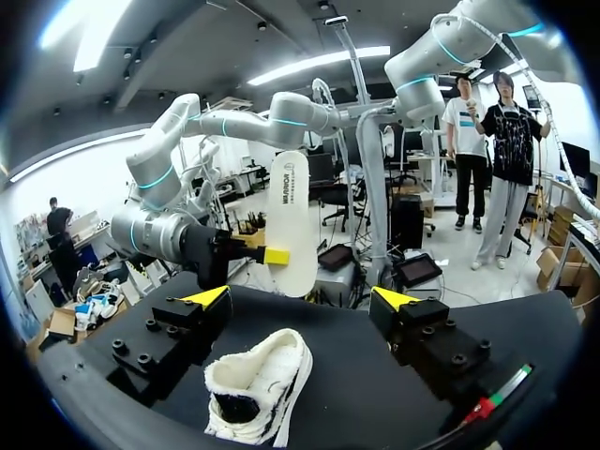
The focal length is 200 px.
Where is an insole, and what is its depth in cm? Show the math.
Position in the image: (289, 226)
Endpoints: (281, 152), (296, 296)
Span in the image = sqrt((296 - 281)^2 + (296 - 152)^2) = 145 px
True span ≈ 24.6 cm
Depth = focal length * true span / span in the image = 200 * 24.6 / 145 = 33.9 cm
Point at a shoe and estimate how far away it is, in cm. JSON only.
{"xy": [258, 384], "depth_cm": 21.3}
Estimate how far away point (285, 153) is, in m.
0.334
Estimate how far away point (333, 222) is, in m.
2.884
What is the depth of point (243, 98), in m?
4.632
